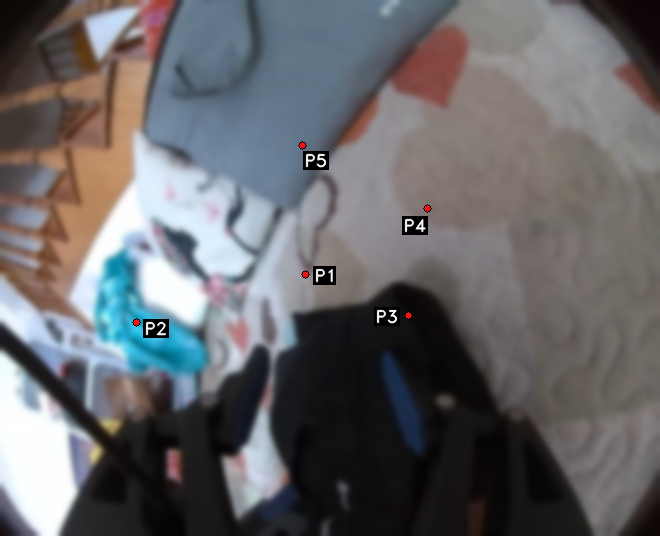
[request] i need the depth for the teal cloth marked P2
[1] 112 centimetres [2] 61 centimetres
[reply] 2
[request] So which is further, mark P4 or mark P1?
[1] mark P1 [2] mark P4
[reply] 1
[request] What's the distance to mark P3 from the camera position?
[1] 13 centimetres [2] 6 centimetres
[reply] 1
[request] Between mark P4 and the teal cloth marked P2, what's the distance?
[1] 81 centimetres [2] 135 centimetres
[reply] 1
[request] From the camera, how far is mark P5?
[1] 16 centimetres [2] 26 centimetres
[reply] 2
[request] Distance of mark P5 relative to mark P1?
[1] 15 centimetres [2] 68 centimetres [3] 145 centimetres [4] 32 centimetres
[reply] 1
